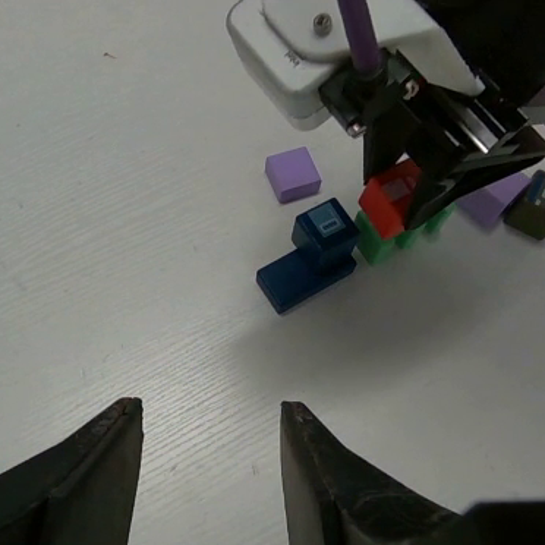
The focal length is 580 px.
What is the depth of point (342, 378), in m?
0.364
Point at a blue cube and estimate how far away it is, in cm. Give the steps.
Position in the image: (325, 233)
Opposite edges: (308, 211), (342, 261)
Size in the image = √((342 − 308)² + (261 − 211)²) = 60 px
Actual size ≈ 3.8 cm
Distance = focal length × actual size / size in the image = 580 × 3.8 / 60 = 36.7 cm
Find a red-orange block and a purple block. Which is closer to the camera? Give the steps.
Red-orange block: pixel (384, 199), depth ≈ 31.9 cm
Purple block: pixel (293, 178), depth ≈ 39.2 cm
Comparison: 31.9 < 39.2
Answer: red-orange block
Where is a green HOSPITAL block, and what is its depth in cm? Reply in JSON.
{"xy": [375, 248], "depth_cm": 37.1}
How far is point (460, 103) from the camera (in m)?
0.202
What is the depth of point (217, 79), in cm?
43.3
